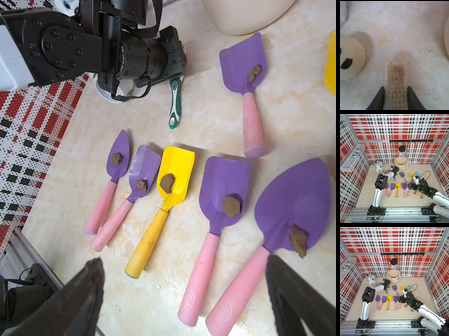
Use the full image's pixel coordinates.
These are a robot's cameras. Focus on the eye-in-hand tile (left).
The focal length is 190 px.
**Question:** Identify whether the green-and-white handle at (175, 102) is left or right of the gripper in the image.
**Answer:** Left

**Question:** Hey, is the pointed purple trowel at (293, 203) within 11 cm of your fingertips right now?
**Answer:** No

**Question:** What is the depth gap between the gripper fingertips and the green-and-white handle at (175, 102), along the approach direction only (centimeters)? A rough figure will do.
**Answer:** About 33 cm

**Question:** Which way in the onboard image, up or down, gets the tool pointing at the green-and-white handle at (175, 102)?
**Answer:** Up

